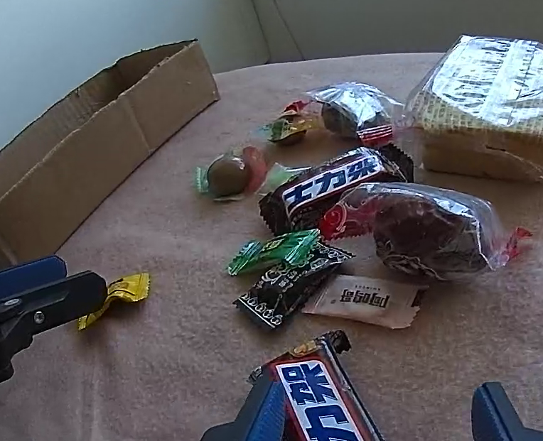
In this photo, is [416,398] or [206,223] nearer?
[416,398]

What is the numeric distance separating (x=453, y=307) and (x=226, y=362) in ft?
0.307

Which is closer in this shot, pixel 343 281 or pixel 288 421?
pixel 288 421

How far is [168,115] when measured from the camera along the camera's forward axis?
371mm

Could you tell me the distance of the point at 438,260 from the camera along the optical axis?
5.83 inches

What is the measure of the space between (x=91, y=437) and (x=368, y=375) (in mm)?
126

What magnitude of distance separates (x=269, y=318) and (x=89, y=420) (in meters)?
0.098

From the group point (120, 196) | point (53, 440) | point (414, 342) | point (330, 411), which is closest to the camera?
point (330, 411)

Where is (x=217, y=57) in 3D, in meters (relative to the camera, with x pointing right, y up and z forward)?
(-0.109, 0.295, 0.760)

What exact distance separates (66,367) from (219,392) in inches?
3.99

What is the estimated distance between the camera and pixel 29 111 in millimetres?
471

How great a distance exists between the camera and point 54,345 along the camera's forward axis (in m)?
0.224

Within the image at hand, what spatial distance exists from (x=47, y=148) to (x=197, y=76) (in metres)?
0.192

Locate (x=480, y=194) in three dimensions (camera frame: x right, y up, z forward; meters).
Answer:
(0.101, 0.014, 0.196)

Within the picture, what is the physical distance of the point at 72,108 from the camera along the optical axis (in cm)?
45.7

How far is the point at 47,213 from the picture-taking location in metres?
0.294

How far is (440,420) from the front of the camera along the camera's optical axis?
12.2 centimetres

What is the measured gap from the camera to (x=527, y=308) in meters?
0.138

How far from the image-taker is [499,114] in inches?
7.23

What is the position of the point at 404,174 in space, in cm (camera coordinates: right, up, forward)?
(6.5, 2.4, 21.0)

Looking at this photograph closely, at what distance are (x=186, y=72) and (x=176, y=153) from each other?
0.264 feet

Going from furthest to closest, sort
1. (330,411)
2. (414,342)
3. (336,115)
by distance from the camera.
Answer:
(336,115) > (414,342) > (330,411)

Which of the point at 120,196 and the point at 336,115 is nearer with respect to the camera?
the point at 336,115
